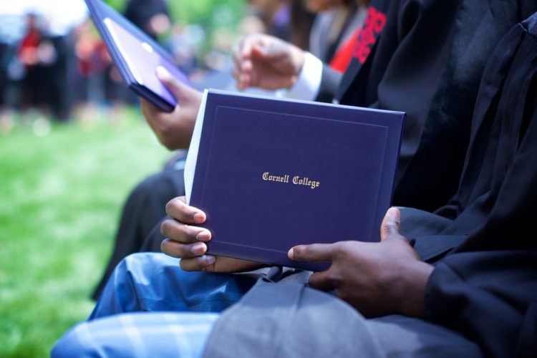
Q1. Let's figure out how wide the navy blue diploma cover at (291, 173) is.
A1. 24.3 cm.

